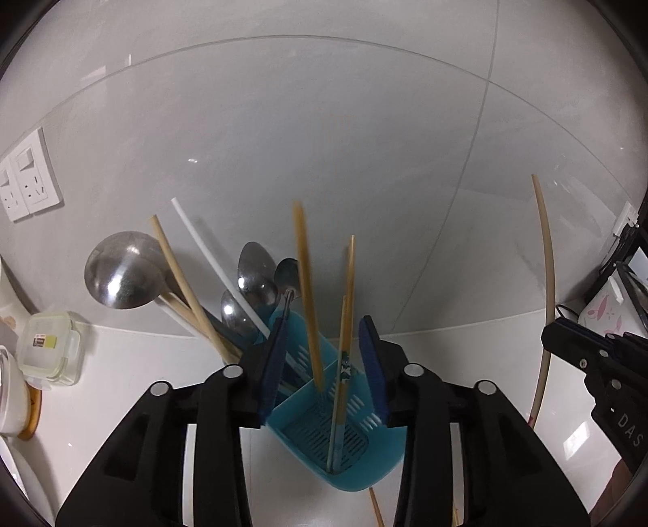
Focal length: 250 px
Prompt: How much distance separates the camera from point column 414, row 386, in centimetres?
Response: 7.1

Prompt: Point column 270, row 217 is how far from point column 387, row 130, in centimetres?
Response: 11.3

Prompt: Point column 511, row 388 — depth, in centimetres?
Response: 28.3

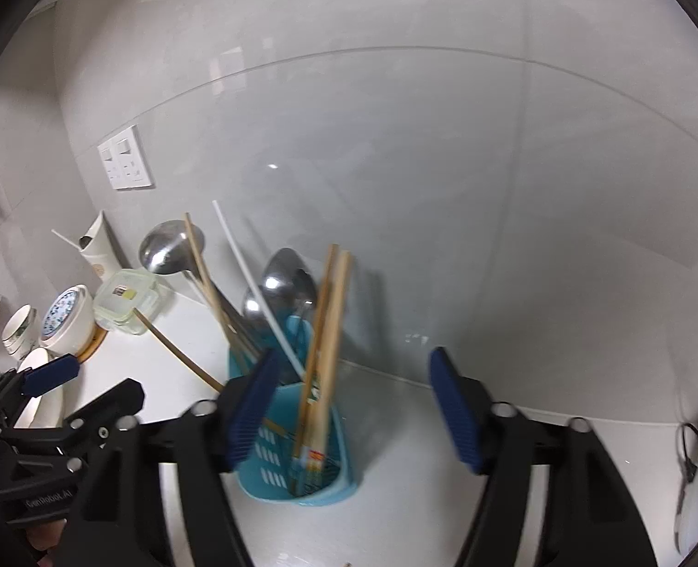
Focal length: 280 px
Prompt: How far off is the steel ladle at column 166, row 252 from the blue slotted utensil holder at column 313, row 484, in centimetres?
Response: 25.1

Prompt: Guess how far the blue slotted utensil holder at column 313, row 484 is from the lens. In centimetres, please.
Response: 22.4

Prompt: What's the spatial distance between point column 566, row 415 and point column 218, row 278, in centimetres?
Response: 51.3

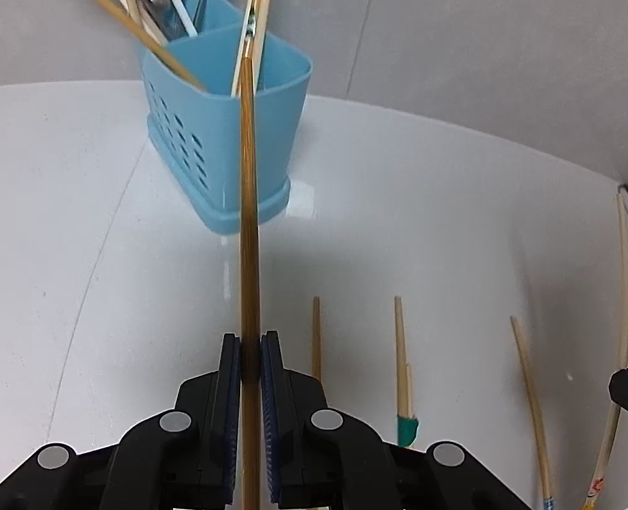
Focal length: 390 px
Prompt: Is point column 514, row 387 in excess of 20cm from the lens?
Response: Yes.

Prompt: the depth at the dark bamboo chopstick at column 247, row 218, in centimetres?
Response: 13.5

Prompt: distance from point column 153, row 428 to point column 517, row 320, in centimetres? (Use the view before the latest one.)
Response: 24.6

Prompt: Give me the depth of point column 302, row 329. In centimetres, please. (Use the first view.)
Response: 21.8

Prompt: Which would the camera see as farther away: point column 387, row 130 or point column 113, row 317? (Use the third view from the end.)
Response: point column 113, row 317

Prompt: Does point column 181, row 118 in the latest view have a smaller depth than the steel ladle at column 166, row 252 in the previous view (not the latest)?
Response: No.

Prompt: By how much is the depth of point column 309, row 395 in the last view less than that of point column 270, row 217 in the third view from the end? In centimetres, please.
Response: 10.9

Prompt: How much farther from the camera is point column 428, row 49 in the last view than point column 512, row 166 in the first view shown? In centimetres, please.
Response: 18.5

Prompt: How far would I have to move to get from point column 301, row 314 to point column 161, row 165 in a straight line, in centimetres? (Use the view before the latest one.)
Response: 24.5

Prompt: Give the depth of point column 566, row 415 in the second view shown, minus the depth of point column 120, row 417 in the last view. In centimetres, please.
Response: 3.7

